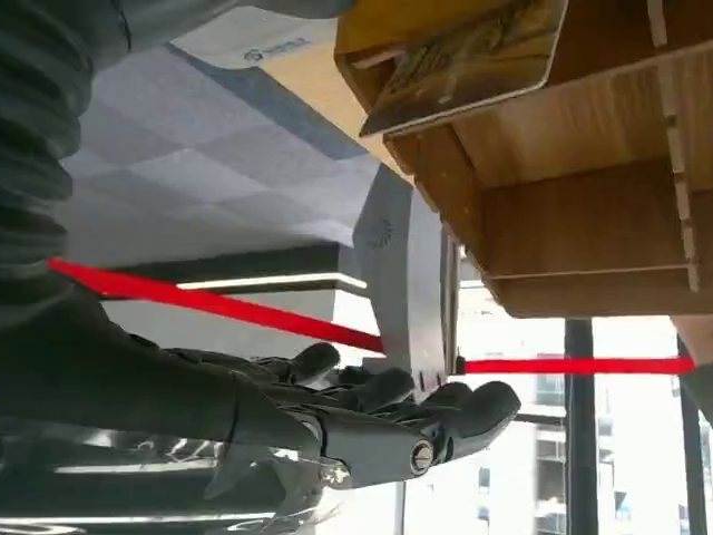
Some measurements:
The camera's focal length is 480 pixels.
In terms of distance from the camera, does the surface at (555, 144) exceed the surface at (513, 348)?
No.

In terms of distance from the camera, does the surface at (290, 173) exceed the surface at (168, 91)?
Yes.

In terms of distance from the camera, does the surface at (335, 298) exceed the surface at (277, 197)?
Yes.

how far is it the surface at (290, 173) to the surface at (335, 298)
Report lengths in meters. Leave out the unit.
1.17

